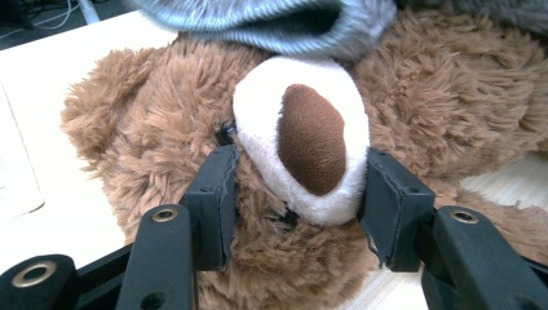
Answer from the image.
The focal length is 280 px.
From where this photo was taken, how far away is point (48, 98)?
=> 244 mm
From where this photo was taken, how far away is point (400, 237)?
=> 72 mm
From where this photo was taken, how far away is point (127, 75)?
=> 101 mm
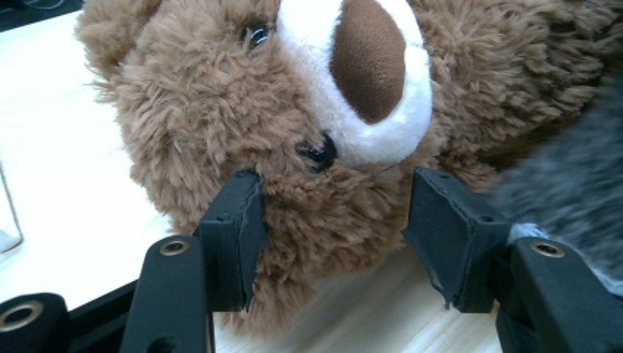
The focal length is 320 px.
From where this photo was taken, how far away is point (263, 163)?
=> 94 mm
From where this photo was taken, how far away is point (475, 327)?
=> 149 mm
From where this photo was taken, how far away is point (113, 240)?
=> 169 mm
